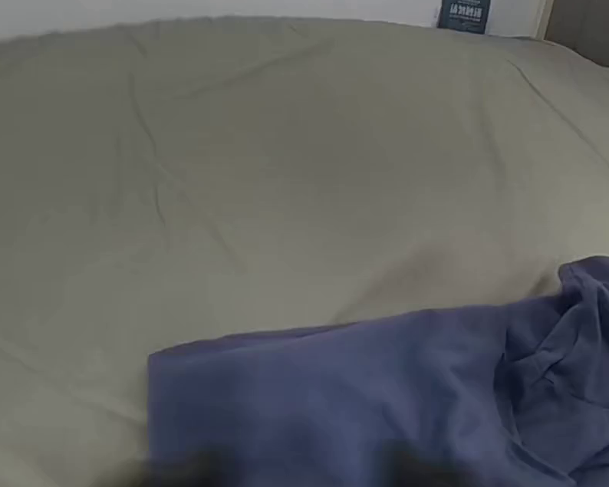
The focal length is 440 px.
Range to point column 264, row 202? Reply in plain English.

In this image, the depth of point column 264, row 202 is roughly 14.1 inches.

What's the camera depth reading for point column 599, row 84? Reply in plain English.

The z-distance from the camera to point column 599, row 84 is 31.0 inches.

Find the distance between point column 64, row 109 and the camera. Reply in plain English.

The distance between the camera and point column 64, row 109 comes out to 18.7 inches.

ok so point column 390, row 85 and point column 41, row 37, which one is further away from the camera in this shot
Reply in plain English.

Between point column 390, row 85 and point column 41, row 37, the object deeper in the scene is point column 41, row 37.

Tell which is farther away: point column 357, row 172 or point column 340, row 38. Reply in plain English.

From the camera's viewpoint, the farther of point column 357, row 172 and point column 340, row 38 is point column 340, row 38.

What's the straight distance from point column 64, row 109 over to point column 41, row 37? Reply in plain English.

Point column 41, row 37 lies at a distance from point column 64, row 109 of about 20.5 inches.

